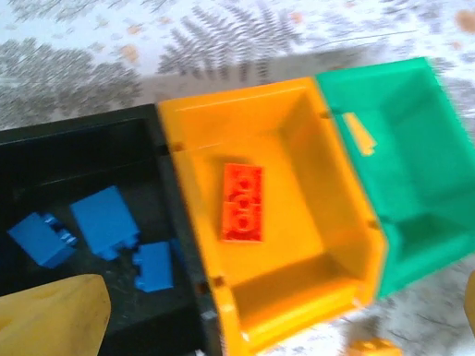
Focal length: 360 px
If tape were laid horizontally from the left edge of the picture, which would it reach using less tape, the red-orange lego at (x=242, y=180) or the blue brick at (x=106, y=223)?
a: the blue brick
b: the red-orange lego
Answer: a: the blue brick
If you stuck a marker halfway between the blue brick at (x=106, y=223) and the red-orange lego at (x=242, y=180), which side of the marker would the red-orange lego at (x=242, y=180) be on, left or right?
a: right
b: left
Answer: a: right
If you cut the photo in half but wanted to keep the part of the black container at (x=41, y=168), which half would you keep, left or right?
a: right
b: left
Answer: b: left
